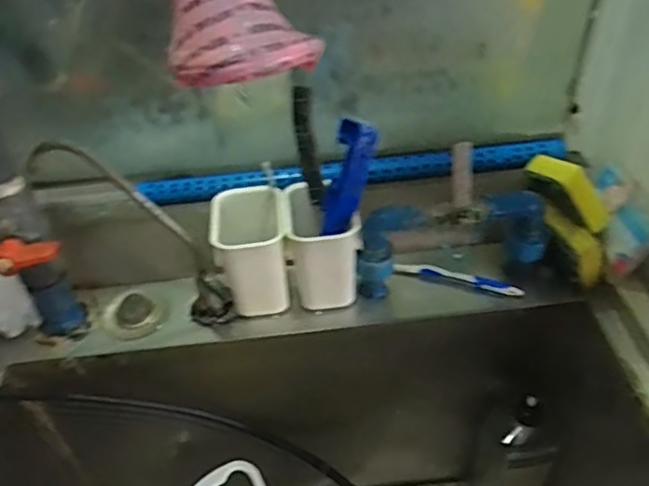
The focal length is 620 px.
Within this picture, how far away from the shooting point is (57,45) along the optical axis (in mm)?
700

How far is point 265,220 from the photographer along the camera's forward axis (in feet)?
2.226

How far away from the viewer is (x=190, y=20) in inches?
10.30

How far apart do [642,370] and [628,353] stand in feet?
0.068

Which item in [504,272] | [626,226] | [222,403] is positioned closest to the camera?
[626,226]

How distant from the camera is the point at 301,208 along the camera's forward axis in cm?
65.4

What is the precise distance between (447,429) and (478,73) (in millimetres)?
482

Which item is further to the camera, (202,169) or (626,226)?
(202,169)

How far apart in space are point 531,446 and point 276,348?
0.338 meters

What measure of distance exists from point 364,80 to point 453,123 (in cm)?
11.9

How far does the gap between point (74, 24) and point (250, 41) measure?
0.530 metres

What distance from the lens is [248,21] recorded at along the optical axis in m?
0.258

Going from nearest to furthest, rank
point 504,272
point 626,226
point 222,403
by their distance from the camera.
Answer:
point 626,226 → point 504,272 → point 222,403

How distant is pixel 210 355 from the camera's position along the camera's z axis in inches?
27.77

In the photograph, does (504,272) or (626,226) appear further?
(504,272)

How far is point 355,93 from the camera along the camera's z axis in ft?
2.275

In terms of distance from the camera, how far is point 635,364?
606 mm

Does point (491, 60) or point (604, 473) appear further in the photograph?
point (604, 473)

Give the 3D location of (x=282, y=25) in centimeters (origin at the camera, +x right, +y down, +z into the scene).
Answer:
(-1.8, -9.3, 26.7)

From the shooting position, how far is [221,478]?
0.489 meters

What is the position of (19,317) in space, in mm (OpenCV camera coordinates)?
(-325, 80, 660)

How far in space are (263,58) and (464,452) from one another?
77.3 cm

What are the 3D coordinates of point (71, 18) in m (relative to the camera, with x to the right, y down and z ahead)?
(-0.280, -0.249, 0.689)
